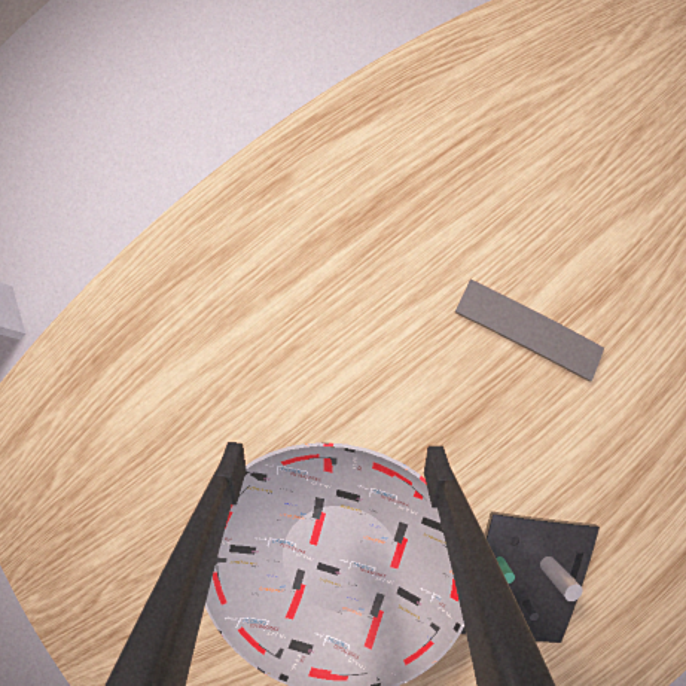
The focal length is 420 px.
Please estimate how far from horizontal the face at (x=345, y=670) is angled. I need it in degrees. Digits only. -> 47
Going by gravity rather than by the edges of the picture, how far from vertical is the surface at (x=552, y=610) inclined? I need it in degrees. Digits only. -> 90
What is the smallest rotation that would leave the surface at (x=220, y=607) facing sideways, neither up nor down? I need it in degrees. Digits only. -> 35
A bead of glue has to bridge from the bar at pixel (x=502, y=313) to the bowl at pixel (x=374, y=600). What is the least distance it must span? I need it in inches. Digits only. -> 3.9
